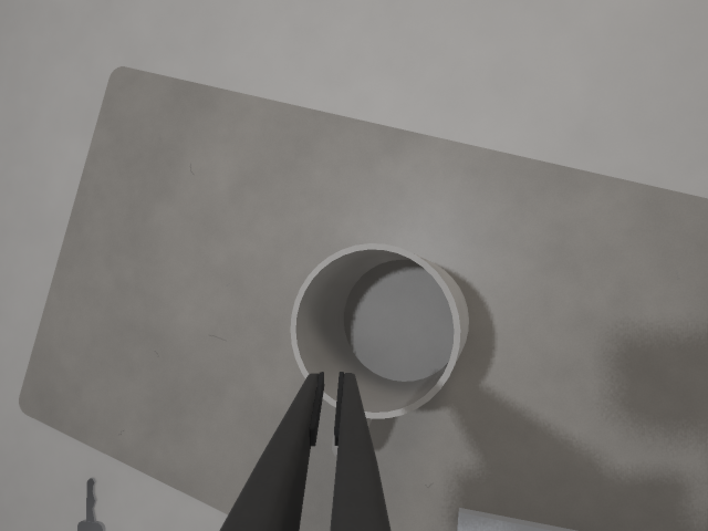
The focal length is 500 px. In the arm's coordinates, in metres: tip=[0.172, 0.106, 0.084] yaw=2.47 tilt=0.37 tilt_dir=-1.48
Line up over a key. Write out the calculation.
Key: pixel (90, 510)
Spot straight below the gripper: (409, 335)
Gap right in the image ≈ -0.253 m
Gap up in the image ≈ -0.137 m
Image right, in the arm's axes = (cos(yaw), sin(yaw)) = (cos(2.47), sin(2.47)) = (-0.783, 0.622)
Image up, in the arm's axes = (-sin(yaw), cos(yaw)) = (-0.622, -0.783)
Move = gap right × image right + gap up × image up = -0.253 × (-0.783, 0.622) + (-0.137) × (-0.622, -0.783) = (0.283, -0.050) m
New position = tip + move = (0.172, 0.106) + (0.283, -0.050) = (0.455, 0.056) m
Distance to move = √(0.283² + (-0.050)²) = 0.287 m
Lined up before moving (within 0.02 m)? 0.287 ≥ 0.02, so no
